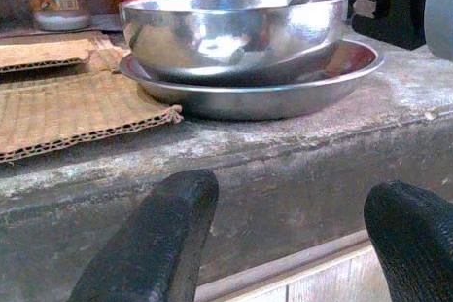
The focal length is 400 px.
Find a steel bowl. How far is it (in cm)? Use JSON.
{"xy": [209, 38], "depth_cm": 20.3}
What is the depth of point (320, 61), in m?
0.234
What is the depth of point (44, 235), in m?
0.166
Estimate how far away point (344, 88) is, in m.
0.230
